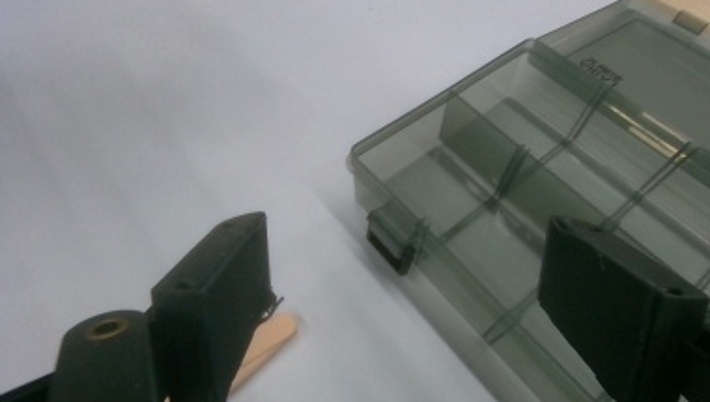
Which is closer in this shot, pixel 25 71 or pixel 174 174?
pixel 174 174

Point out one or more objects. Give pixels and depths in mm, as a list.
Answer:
- black latch [389,247]: 178 mm

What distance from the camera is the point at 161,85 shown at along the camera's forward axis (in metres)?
0.265

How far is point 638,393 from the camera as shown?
6.6 centimetres

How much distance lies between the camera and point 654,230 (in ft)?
0.666

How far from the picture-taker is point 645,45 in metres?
0.275

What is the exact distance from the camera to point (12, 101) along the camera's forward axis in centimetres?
25.9

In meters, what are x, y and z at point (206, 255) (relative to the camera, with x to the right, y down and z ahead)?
(-0.028, 0.010, 0.077)

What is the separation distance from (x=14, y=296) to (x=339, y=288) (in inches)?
6.04

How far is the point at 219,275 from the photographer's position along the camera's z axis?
7.1cm

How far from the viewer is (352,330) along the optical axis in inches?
7.22

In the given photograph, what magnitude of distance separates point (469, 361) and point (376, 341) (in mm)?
42

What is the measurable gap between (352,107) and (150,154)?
12.1cm

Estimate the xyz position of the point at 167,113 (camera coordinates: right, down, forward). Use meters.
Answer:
(-0.115, -0.054, 0.253)

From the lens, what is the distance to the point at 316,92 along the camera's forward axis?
260mm

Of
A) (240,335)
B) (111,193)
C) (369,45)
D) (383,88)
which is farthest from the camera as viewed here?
(369,45)

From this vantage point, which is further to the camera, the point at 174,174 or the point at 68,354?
the point at 174,174

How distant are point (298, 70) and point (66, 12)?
0.603ft
